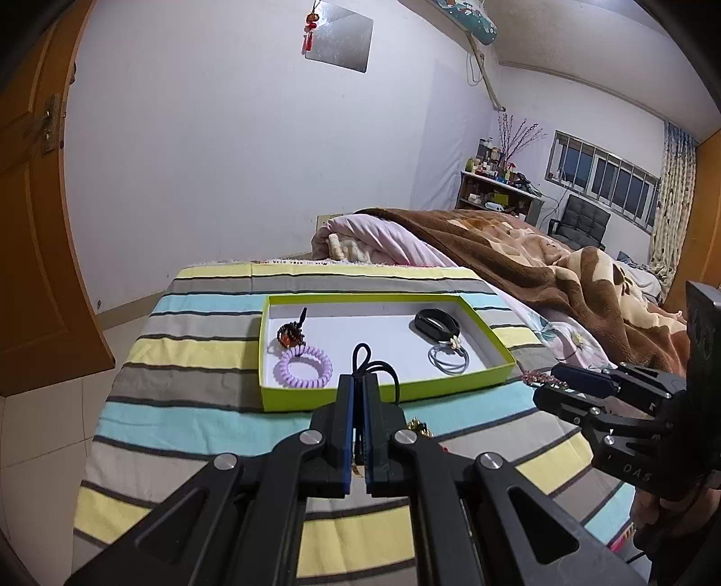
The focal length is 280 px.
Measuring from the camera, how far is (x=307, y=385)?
10.20 inches

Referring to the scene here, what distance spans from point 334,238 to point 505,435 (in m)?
0.674

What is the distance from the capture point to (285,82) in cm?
92.7

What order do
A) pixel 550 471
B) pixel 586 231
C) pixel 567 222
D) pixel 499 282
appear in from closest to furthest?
pixel 550 471 → pixel 499 282 → pixel 586 231 → pixel 567 222

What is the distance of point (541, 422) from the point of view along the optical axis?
0.817 feet

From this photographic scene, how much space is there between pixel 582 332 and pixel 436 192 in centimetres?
190.7

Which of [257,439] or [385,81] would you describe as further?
[385,81]

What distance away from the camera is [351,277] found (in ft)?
1.526

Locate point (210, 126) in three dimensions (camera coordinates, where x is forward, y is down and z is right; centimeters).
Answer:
(85.5, -77.0, -61.2)

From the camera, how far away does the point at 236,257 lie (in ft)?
4.216

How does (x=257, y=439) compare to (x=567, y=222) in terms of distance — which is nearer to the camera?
(x=257, y=439)

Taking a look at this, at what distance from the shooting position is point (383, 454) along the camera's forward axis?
0.073 m

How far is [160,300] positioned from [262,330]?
0.207m

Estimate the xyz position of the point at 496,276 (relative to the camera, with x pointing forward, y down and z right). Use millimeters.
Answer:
(689, -90, 385)

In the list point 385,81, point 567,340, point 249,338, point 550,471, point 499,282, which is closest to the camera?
point 550,471

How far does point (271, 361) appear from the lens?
284mm

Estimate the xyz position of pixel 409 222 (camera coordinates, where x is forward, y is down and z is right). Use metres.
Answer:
(0.762, -0.251, 0.155)

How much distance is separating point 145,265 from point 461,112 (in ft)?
8.038

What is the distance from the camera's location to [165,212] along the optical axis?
3.052 ft

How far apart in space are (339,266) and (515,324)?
1.064ft

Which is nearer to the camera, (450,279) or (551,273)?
(450,279)

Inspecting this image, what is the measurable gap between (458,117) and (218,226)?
201.2 centimetres

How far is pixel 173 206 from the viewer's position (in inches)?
37.13
